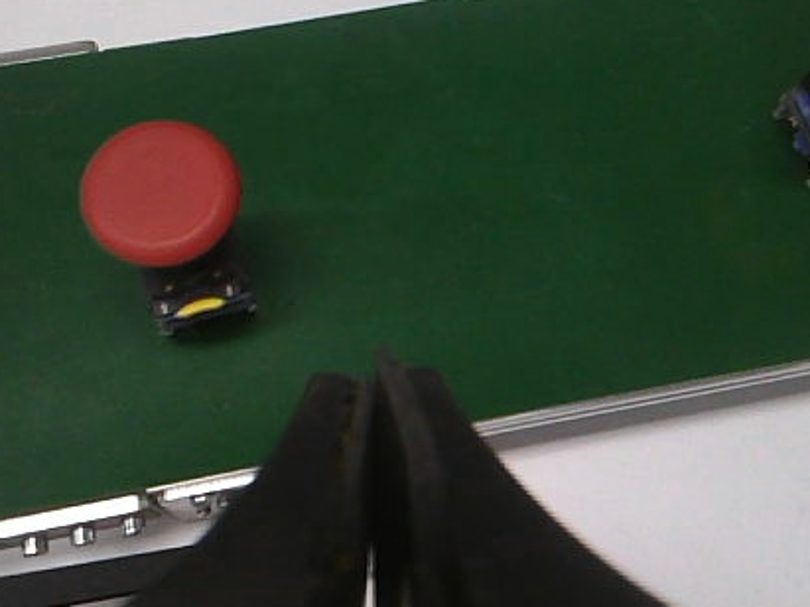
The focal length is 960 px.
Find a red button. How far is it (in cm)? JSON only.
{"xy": [162, 180], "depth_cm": 25.3}
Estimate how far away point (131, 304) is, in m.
0.300
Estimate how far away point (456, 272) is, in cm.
30.6
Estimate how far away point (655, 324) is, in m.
0.301
